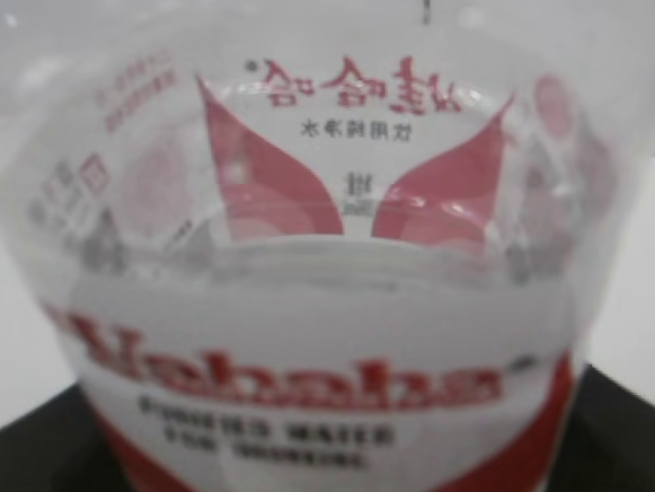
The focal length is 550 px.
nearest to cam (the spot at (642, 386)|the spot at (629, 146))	spot at (642, 386)
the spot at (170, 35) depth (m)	0.356
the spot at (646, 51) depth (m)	0.292
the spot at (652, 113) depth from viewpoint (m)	0.308
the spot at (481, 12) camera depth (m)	0.303
